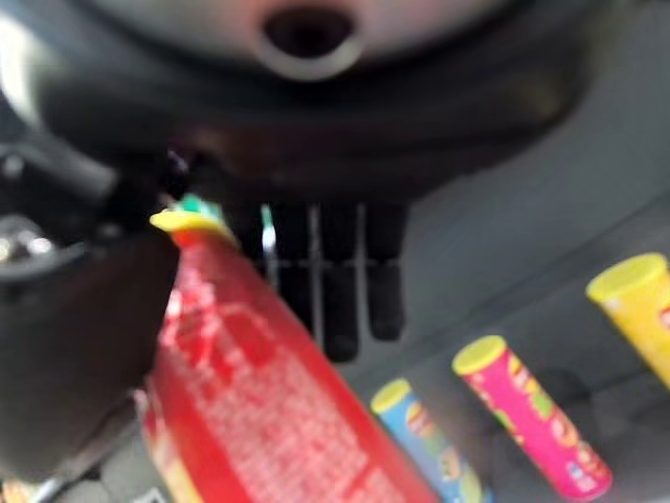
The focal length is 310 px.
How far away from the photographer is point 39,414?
6.2 centimetres

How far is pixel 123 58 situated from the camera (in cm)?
4.6

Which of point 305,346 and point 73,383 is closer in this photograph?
point 73,383

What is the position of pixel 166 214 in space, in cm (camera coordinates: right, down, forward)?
(-5.5, -1.6, 10.5)

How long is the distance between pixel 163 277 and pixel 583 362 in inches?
23.43

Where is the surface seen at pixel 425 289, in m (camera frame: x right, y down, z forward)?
(0.165, 0.050, 0.569)

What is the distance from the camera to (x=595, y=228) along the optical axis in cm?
44.3

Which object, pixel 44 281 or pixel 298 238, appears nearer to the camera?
pixel 44 281

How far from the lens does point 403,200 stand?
0.073m

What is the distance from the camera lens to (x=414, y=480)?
0.081m

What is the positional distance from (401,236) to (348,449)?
69 millimetres

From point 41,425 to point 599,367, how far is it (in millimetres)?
617

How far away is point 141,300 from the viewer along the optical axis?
0.071 metres

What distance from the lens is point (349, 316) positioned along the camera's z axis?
115 millimetres

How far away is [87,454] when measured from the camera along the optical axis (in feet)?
0.248

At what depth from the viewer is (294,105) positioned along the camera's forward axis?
0.054m

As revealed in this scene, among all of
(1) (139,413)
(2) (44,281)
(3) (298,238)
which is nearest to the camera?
(2) (44,281)

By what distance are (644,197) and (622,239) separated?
0.059 meters

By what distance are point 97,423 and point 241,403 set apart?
0.109 ft

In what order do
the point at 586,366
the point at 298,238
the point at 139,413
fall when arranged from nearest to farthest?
the point at 139,413, the point at 298,238, the point at 586,366

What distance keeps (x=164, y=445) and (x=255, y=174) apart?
0.237 ft

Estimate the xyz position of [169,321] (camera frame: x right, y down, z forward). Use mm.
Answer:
(-43, 15, 82)
